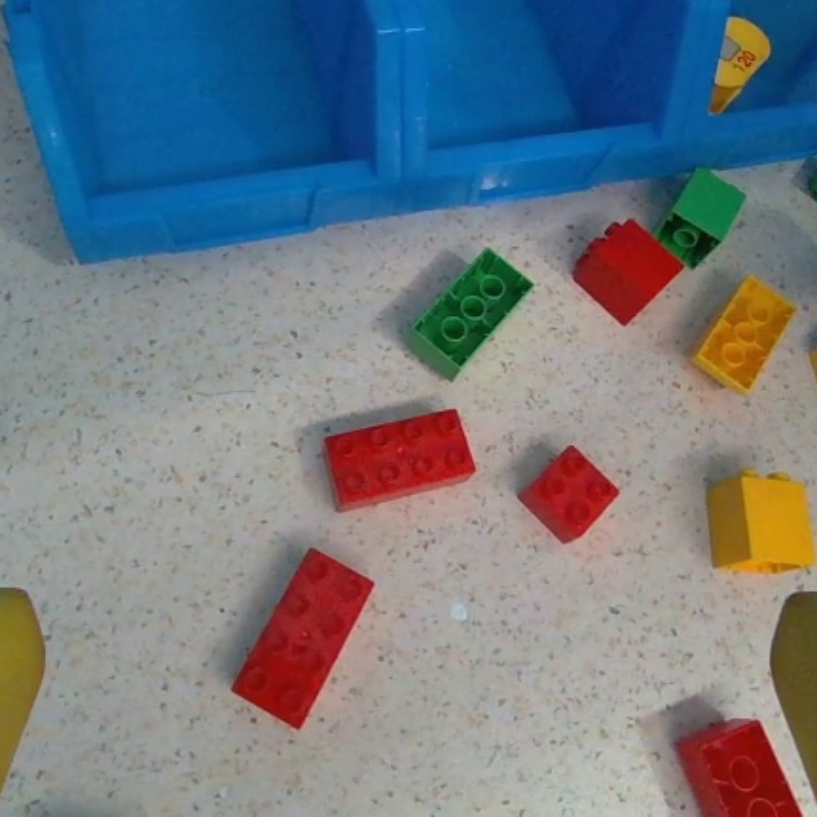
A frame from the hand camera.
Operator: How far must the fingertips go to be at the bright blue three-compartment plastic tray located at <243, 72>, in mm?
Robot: Close to 398 mm.
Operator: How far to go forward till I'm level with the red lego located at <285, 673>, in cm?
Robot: 13.5 cm along the approach axis.
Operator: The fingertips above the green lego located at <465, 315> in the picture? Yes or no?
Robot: No.
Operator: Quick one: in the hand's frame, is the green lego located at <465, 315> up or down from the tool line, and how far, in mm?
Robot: It's 71 mm down.
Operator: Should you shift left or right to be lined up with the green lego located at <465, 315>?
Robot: Easy: right.
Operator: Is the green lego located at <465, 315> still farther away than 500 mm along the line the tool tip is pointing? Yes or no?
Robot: No.
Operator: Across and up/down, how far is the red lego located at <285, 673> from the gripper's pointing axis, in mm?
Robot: You'd move 46 mm to the left and 170 mm down.
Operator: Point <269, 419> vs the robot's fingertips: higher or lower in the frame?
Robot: In the frame, point <269, 419> appears higher than the robot's fingertips.
